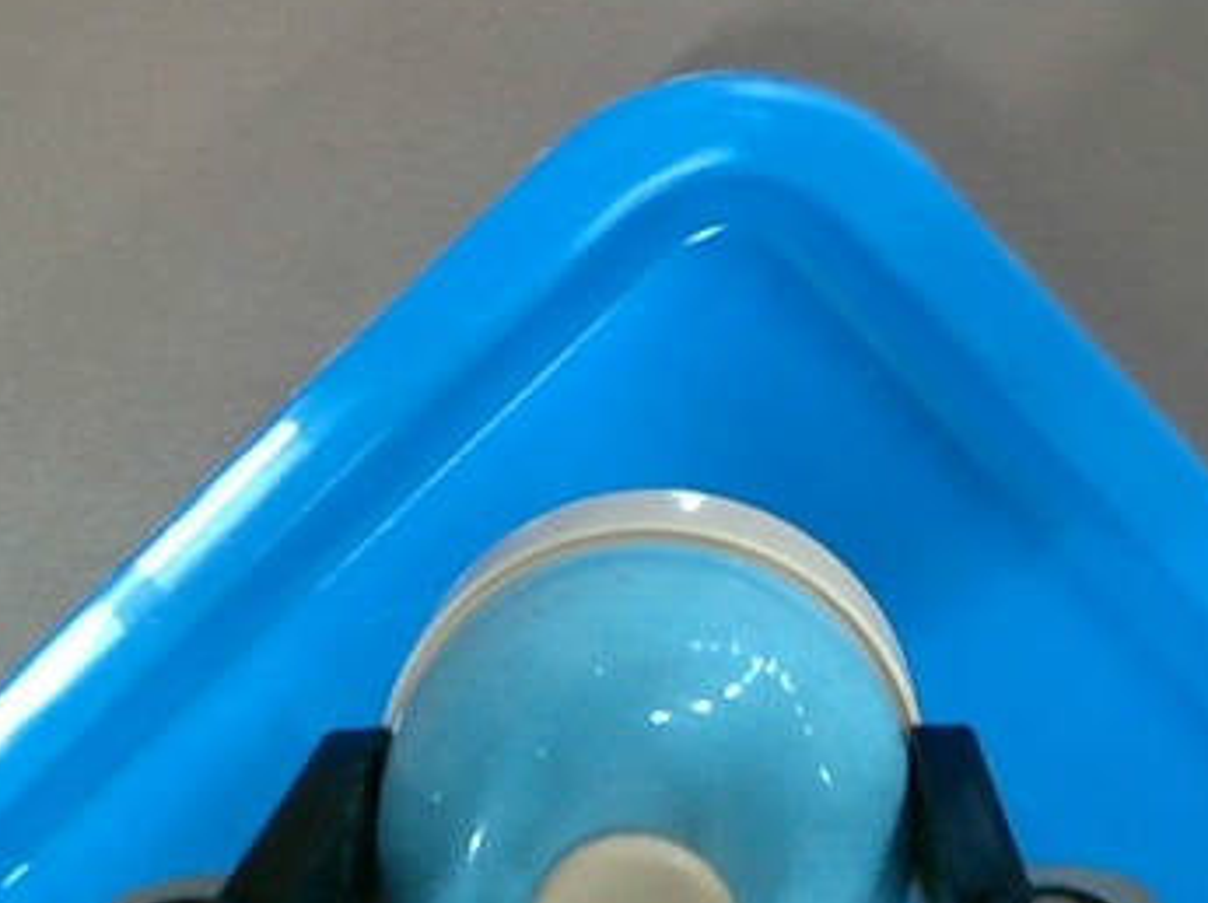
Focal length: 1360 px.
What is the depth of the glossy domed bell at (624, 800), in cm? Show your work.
Real size ≈ 5.2 cm
Edge pixels: (383, 796), (905, 806)
Apparent size = sqrt((905 - 383)^2 + (806 - 796)^2) = 522 px
Distance from the camera = focal length * real size / apparent size = 1360 * 5.2 / 522 = 13.5 cm
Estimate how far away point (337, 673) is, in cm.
23.3
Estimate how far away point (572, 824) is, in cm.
12.7
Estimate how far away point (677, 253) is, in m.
0.223
